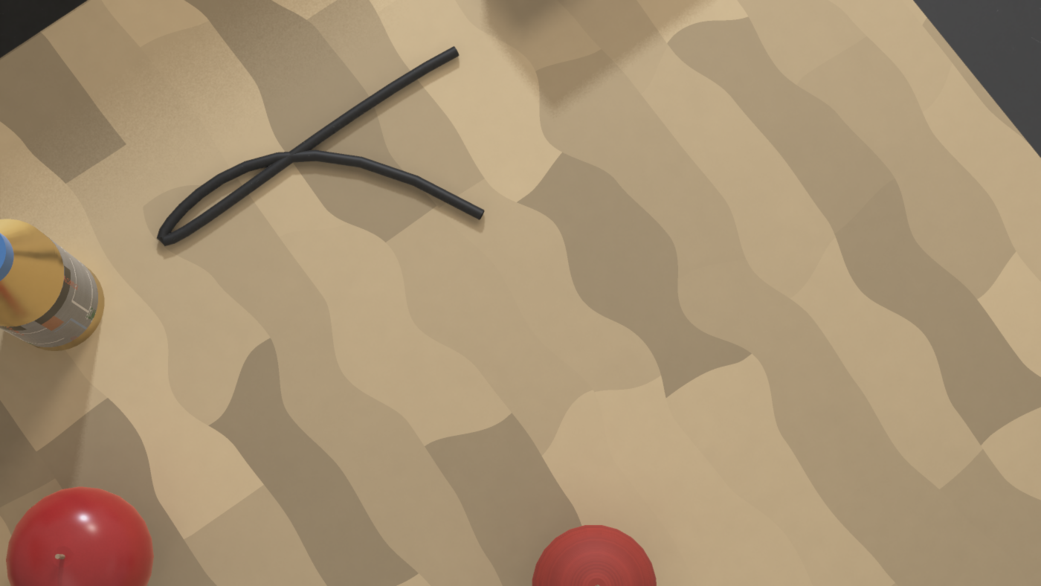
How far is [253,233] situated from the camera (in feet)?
3.18

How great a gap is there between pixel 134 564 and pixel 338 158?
0.879 ft

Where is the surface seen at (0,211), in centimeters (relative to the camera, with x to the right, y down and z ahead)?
(-31.5, -4.9, 97.2)

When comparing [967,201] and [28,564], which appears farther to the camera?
[967,201]

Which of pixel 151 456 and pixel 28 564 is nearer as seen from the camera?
pixel 28 564

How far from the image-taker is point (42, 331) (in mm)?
897

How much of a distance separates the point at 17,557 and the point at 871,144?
21.75 inches

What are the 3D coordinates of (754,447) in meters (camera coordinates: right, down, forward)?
(0.138, 0.091, 0.948)

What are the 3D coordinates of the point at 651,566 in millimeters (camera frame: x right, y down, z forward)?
(73, 152, 896)

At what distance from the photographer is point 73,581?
861 millimetres

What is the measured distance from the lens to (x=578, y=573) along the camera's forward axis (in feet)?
2.86

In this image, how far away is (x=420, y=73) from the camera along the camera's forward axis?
98.3 centimetres

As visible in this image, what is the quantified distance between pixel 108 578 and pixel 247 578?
9.2 centimetres

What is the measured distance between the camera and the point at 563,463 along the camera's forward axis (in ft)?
3.10

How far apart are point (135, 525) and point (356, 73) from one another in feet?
1.00

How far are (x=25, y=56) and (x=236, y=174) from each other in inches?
6.06

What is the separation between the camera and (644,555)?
89.1cm

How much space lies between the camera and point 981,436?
0.95 m

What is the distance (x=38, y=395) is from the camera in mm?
952

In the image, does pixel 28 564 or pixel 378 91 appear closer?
pixel 28 564

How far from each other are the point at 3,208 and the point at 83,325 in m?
0.10
